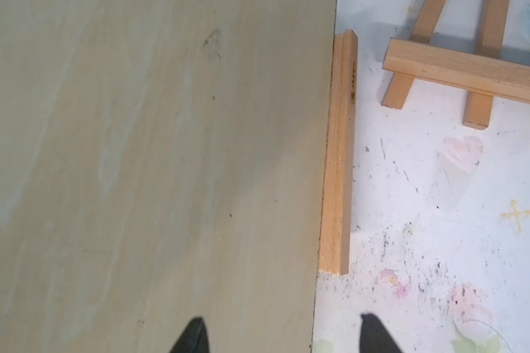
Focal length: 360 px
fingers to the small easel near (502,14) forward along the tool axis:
0.309 metres
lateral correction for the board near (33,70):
left: 0.074 metres
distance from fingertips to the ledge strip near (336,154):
0.217 metres
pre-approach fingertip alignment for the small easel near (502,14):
right: 0.224 metres; up: 0.019 metres
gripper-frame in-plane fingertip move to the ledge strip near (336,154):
right: 0.050 metres; down: 0.068 metres
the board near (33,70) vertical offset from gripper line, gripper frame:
up: 0.053 metres
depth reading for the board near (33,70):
0.110 metres
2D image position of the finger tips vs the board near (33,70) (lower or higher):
lower
